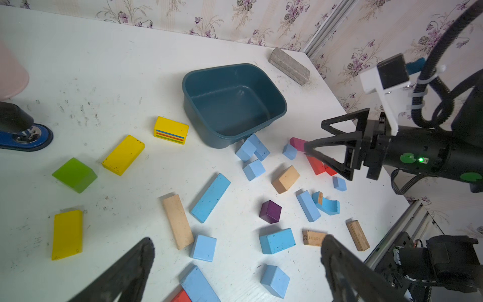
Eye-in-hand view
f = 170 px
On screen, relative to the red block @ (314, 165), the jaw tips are lower.
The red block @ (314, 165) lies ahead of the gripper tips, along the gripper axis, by 13.0 inches.
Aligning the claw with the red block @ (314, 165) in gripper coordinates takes 8.2 inches right and 6.2 inches down.
